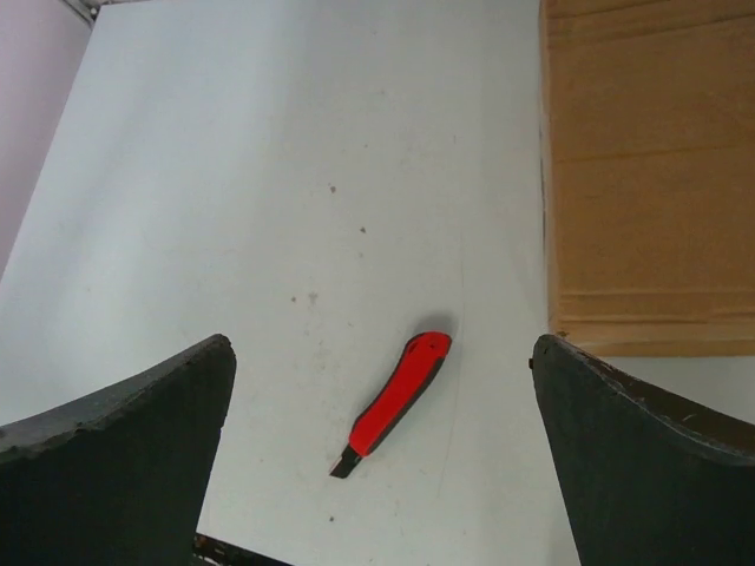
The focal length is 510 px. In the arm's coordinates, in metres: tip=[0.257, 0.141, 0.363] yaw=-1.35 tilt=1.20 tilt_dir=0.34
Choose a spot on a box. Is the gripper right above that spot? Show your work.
Box: pixel (710, 150)
Going straight down, the gripper lands at: (506, 409)
Gap right in the picture ≈ 0.166 m
Gap up in the picture ≈ 0.164 m
Picture right, in the arm's axes = (cos(yaw), sin(yaw)) = (cos(-1.35), sin(-1.35)) = (0.219, -0.976)
Picture up, in the arm's axes = (-sin(yaw), cos(yaw)) = (0.976, 0.219)
Move = gap right · picture right + gap up · picture up = 0.166 · (0.219, -0.976) + 0.164 · (0.976, 0.219) = (0.196, -0.126) m
Target = tip + move = (0.257, 0.141) + (0.196, -0.126) = (0.453, 0.015) m
Distance to move = √(0.196² + (-0.126)²) = 0.233 m
Lined up (within 0.02 m)? 0.233 ≥ 0.02, so no
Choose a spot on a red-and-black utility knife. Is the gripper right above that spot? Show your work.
Red-and-black utility knife: pixel (425, 350)
Going straight down, the gripper lands at: (506, 409)
Gap right in the picture ≈ -0.070 m
Gap up in the picture ≈ 0.056 m
Picture right, in the arm's axes = (cos(yaw), sin(yaw)) = (cos(-1.35), sin(-1.35)) = (0.219, -0.976)
Picture up, in the arm's axes = (-sin(yaw), cos(yaw)) = (0.976, 0.219)
Move = gap right · picture right + gap up · picture up = -0.070 · (0.219, -0.976) + 0.056 · (0.976, 0.219) = (0.039, 0.081) m
Target = tip + move = (0.257, 0.141) + (0.039, 0.081) = (0.296, 0.222) m
Distance to move = √(0.039² + 0.081²) = 0.090 m
Lined up (within 0.02 m)? 0.090 ≥ 0.02, so no
